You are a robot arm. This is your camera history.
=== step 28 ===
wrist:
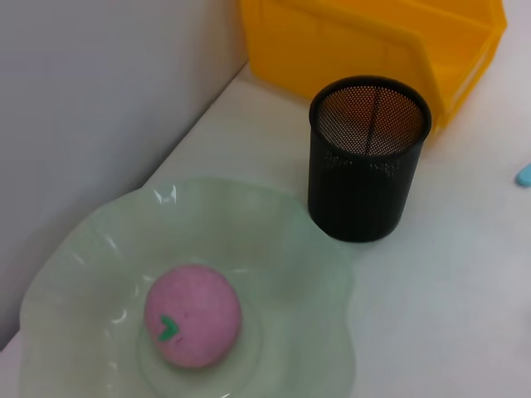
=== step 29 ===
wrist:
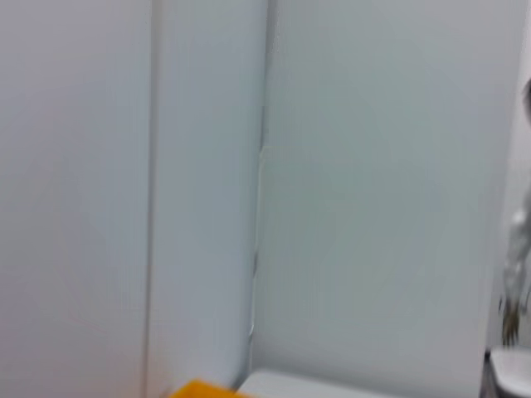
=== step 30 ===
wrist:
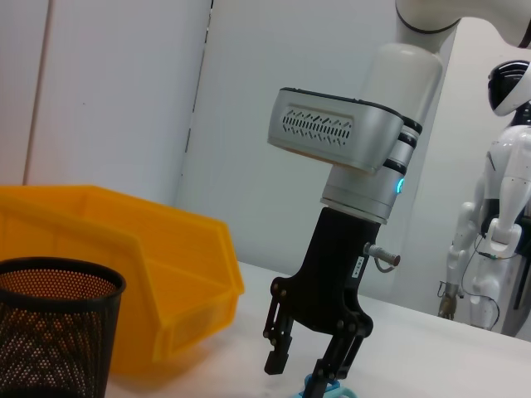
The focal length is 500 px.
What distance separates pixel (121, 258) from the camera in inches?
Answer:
15.7 inches
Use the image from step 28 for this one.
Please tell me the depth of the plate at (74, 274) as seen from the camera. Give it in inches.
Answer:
14.1 inches
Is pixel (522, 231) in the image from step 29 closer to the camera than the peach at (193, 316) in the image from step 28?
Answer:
No
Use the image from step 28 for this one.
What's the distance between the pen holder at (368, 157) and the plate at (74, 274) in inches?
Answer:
8.6 inches
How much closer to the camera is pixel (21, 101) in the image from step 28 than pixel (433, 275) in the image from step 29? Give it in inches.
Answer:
20.4 inches
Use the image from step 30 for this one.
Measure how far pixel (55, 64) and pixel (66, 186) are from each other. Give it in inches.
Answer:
4.9 inches
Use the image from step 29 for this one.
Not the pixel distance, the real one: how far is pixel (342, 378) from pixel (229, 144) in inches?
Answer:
18.4 inches
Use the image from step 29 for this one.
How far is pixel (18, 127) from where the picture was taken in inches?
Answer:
13.9 inches
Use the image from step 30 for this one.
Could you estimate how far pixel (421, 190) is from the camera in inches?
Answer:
99.2 inches
